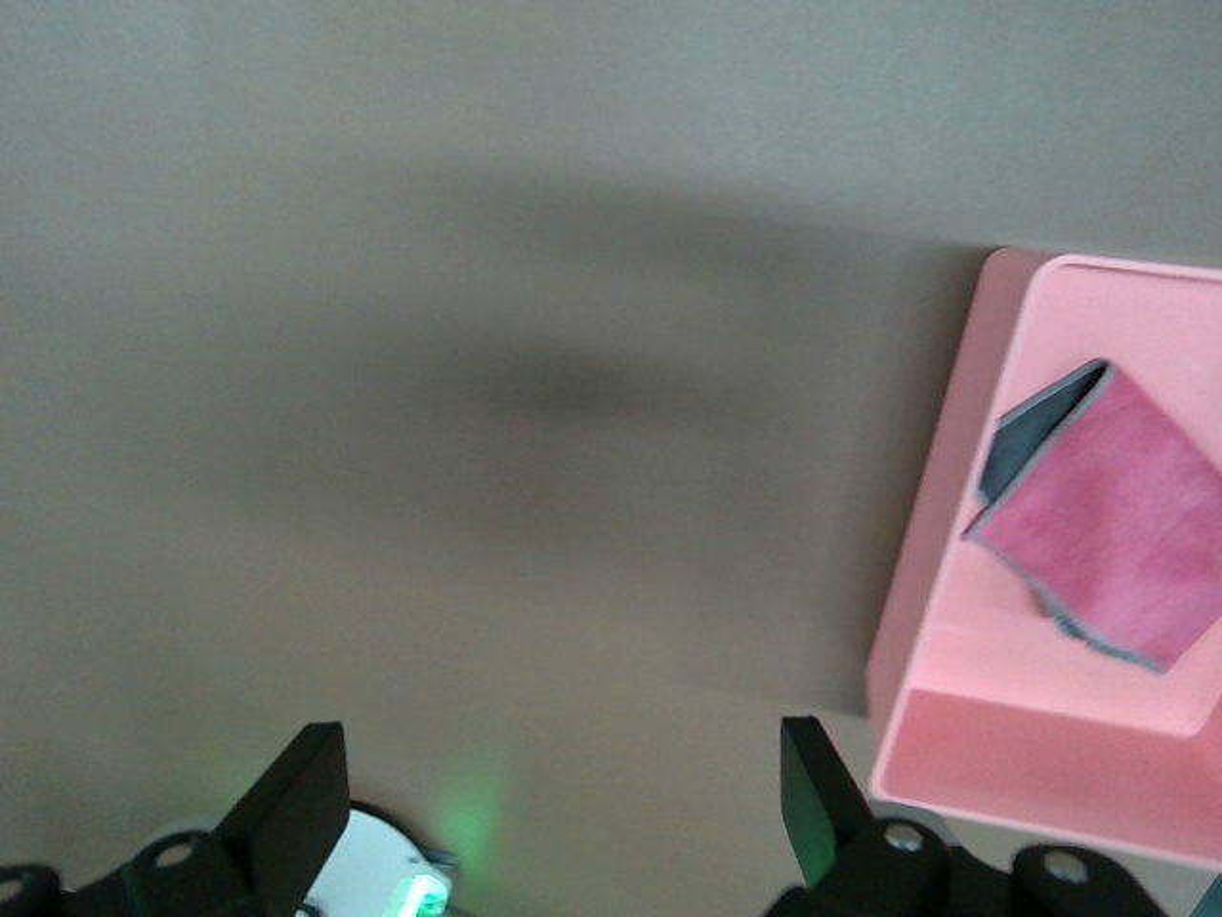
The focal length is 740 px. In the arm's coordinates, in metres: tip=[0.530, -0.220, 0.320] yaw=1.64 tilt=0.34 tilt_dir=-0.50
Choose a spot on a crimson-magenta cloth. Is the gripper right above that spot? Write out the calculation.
Crimson-magenta cloth: at (1100, 495)
Where the gripper would land: (690, 358)
Error right in the picture ≈ 0.242 m
Error up in the picture ≈ -0.069 m
Picture right, in the arm's axes = (cos(yaw), sin(yaw)) = (cos(1.64), sin(1.64)) = (-0.069, 0.998)
Picture up, in the arm's axes = (-sin(yaw), cos(yaw)) = (-0.998, -0.069)
Move = error right × picture right + error up × picture up = 0.242 × (-0.069, 0.998) + (-0.069) × (-0.998, -0.069) = (0.052, 0.246) m
Goal = tip + move = (0.530, -0.220) + (0.052, 0.246) = (0.582, 0.026) m
Length of the move = √(0.052² + 0.246²) = 0.251 m
Lined up (within 0.02 m)? 0.251 ≥ 0.02, so no
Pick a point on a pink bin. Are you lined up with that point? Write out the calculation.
Pink bin: at (1007, 725)
Where the gripper would land: (690, 358)
Error right in the picture ≈ 0.223 m
Error up in the picture ≈ -0.241 m
Picture right, in the arm's axes = (cos(yaw), sin(yaw)) = (cos(1.64), sin(1.64)) = (-0.069, 0.998)
Picture up, in the arm's axes = (-sin(yaw), cos(yaw)) = (-0.998, -0.069)
Move = error right × picture right + error up × picture up = 0.223 × (-0.069, 0.998) + (-0.241) × (-0.998, -0.069) = (0.225, 0.239) m
Goal = tip + move = (0.530, -0.220) + (0.225, 0.239) = (0.755, 0.019) m
Length of the move = √(0.225² + 0.239²) = 0.328 m
Lined up (within 0.02 m)? 0.328 ≥ 0.02, so no
